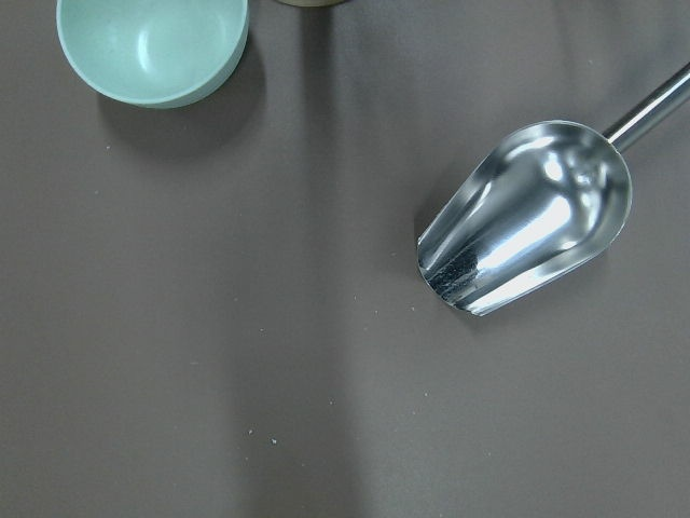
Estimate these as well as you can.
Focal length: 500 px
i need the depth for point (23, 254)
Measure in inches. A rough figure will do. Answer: 16 in
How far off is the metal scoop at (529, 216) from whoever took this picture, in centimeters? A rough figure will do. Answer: 35 cm
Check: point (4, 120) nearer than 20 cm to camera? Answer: No
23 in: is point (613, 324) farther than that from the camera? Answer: No
